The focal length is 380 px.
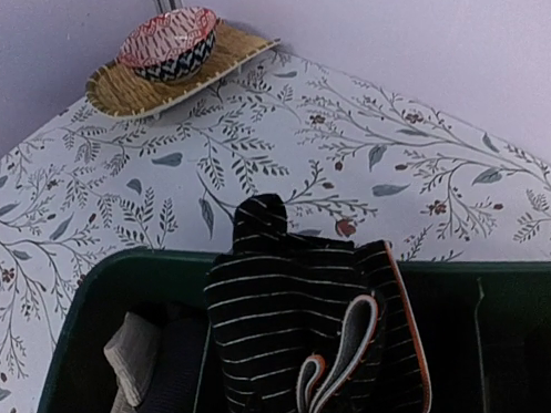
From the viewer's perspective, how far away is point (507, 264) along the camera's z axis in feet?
0.466

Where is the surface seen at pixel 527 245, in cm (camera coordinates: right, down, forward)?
(18.7, 2.8, 23.6)

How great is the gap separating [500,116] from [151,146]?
331 mm

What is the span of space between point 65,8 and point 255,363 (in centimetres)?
52.8

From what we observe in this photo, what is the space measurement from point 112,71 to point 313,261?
0.423 metres

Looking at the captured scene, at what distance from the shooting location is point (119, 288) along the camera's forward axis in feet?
0.578

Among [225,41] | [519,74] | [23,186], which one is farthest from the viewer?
[225,41]

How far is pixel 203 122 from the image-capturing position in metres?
0.368

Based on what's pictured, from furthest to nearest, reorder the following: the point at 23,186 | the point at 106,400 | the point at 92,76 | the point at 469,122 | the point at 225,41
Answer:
1. the point at 225,41
2. the point at 92,76
3. the point at 23,186
4. the point at 469,122
5. the point at 106,400

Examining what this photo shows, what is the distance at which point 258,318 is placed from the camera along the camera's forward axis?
9.0cm

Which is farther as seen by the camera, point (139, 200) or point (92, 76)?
point (92, 76)

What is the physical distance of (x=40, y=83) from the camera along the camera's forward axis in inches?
17.24

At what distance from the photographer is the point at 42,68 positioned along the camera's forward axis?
0.430 metres

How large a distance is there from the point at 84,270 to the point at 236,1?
370 mm

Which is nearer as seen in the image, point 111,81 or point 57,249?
point 57,249

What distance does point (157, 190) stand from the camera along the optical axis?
1.032 ft

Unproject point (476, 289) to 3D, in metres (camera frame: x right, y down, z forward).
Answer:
(0.088, 0.036, 0.147)

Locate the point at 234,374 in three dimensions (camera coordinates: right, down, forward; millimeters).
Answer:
(-11, 43, 90)

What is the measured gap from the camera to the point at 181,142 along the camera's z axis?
35.2cm

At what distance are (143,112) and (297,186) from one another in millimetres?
162

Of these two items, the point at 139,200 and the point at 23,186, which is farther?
the point at 23,186

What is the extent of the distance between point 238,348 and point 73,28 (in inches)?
20.59

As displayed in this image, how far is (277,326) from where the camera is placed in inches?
3.52
